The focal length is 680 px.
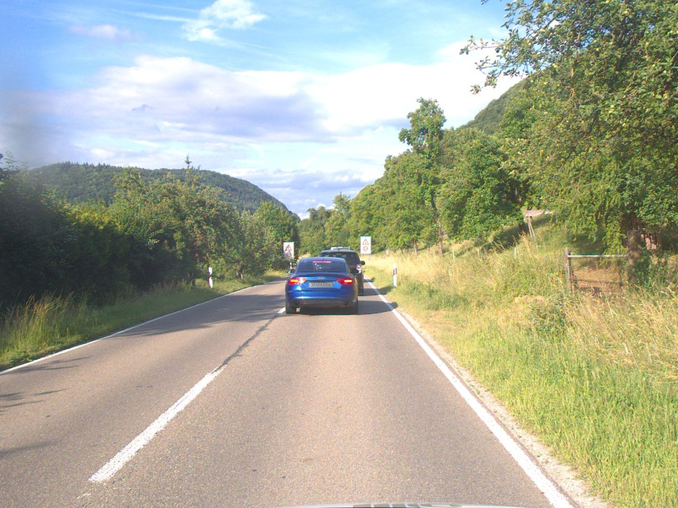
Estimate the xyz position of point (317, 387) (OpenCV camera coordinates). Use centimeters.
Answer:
(-24, 144, 775)

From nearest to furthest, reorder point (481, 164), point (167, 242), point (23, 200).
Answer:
point (23, 200)
point (167, 242)
point (481, 164)

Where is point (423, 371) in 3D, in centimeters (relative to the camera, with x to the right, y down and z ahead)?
(109, 146, 884)

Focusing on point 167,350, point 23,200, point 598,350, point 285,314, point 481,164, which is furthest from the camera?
point 481,164

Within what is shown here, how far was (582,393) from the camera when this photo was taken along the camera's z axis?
258 inches

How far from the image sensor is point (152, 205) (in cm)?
3776

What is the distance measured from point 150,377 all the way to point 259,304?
12259mm

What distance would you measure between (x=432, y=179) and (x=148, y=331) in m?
29.5

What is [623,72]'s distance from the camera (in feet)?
28.4

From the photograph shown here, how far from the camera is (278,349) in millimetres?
11004

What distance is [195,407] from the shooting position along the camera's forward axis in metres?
6.79

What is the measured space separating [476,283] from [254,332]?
9973 mm

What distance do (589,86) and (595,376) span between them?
325 centimetres

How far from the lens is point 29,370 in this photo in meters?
9.60

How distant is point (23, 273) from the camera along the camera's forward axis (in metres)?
19.2

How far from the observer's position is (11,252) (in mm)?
19022

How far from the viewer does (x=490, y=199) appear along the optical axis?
35779mm

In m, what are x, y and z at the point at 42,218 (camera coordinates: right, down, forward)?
(-8.44, -0.96, 19.89)

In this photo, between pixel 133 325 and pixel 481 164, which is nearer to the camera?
pixel 133 325

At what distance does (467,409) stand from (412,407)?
548 mm

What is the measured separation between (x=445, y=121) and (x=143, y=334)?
1247 inches

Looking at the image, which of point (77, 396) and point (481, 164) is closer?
point (77, 396)

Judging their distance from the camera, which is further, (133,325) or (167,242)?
(167,242)
